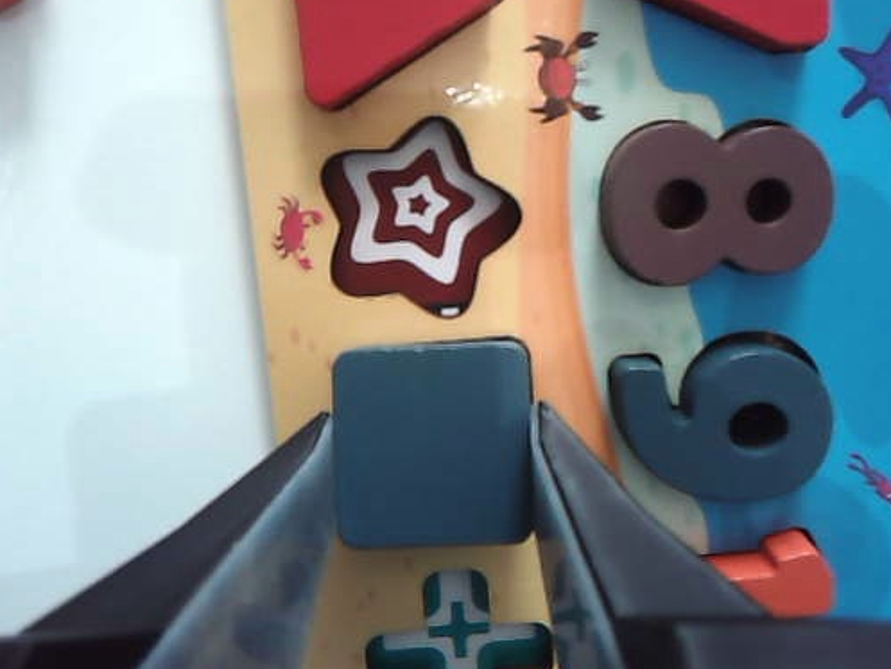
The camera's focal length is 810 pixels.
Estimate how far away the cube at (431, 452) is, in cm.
12.8
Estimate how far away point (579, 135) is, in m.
0.137
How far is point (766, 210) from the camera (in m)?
0.137
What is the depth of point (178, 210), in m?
0.138
